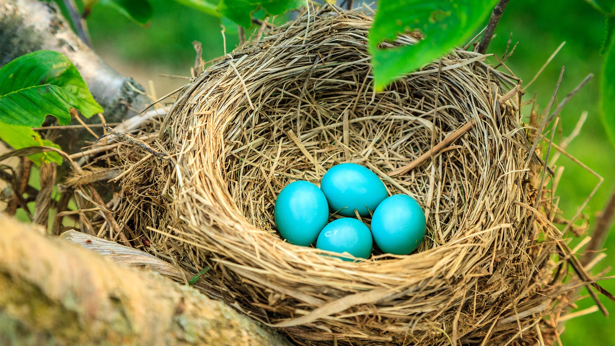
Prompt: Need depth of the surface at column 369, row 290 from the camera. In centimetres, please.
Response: Approximately 13.8cm.

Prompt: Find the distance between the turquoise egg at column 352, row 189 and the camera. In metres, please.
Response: The camera is 0.194m from the turquoise egg at column 352, row 189.

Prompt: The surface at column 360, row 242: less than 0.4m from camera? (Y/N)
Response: Y

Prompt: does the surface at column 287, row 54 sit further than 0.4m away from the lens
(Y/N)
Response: N

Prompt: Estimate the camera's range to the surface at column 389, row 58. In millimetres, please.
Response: Around 96mm.

